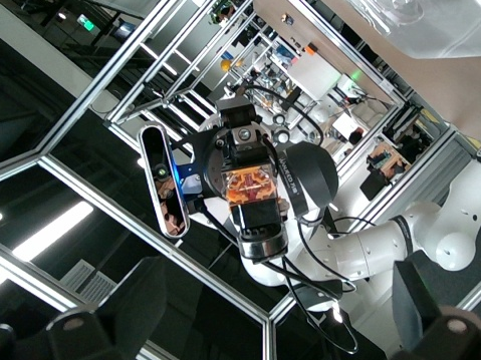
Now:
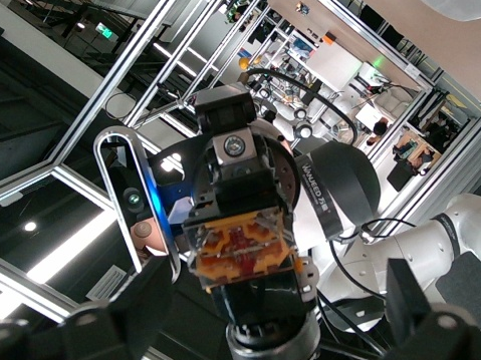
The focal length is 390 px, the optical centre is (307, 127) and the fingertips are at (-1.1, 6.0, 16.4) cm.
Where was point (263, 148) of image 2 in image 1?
[260, 137]
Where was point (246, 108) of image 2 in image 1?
[250, 113]
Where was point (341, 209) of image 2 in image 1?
[308, 193]
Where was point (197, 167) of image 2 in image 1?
[208, 152]
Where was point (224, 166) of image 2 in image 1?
[238, 145]
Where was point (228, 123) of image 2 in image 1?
[240, 121]
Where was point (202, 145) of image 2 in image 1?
[210, 137]
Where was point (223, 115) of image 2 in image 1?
[237, 116]
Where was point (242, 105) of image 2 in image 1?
[248, 111]
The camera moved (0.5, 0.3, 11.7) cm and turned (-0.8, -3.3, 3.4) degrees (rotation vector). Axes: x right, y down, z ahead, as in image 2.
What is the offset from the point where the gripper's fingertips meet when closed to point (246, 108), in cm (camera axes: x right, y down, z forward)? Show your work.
In image 1: (250, 113)
Lens distortion: small
With the camera's turn undone = (250, 113) rotated by (0.8, 3.3, -3.4) degrees = (272, 110)
Disparity in x = 272 - 246 = 26 px
Pixels from centre = 272 - 307 = -35 px
Depth = (focal length * move right - pixels from centre * move ahead) / disparity = (390 * 0.5 - (-35) * 11.7) / 26 = (195 - (-409.5)) / 26 = 604.5 / 26 = 23.2 cm
Right of the camera = (x - centre x) * depth / focal length = (246 - 307) * 23.2 / 390 = -3.6 cm
Down from the camera = (y - centre y) * depth / focal length = (108 - 127) * 23.2 / 390 = -1.1 cm
Offset = (right, down, depth) - fingertips = (-3.6, -1.1, 23.2) - (-1.1, 6.0, 16.4) = (-2.5, -7.1, 6.8) cm
Between the fingers? no
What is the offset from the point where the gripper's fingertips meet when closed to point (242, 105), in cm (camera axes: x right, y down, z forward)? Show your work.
In image 1: (248, 111)
Lens distortion: small
With the camera's turn undone = (248, 111) rotated by (0.8, 3.3, -3.4) degrees = (270, 109)
Disparity in x = 270 - 242 = 28 px
Pixels from centre = 270 - 307 = -37 px
Depth = (focal length * move right - pixels from centre * move ahead) / disparity = (390 * 0.5 - (-37) * 11.7) / 28 = (195 - (-432.9)) / 28 = 627.9 / 28 = 22.4 cm
Right of the camera = (x - centre x) * depth / focal length = (242 - 307) * 22.4 / 390 = -3.7 cm
Down from the camera = (y - centre y) * depth / focal length = (105 - 127) * 22.4 / 390 = -1.3 cm
Offset = (right, down, depth) - fingertips = (-3.7, -1.3, 22.4) - (-1.1, 6.0, 16.4) = (-2.6, -7.3, 6.0) cm
Between the fingers? no
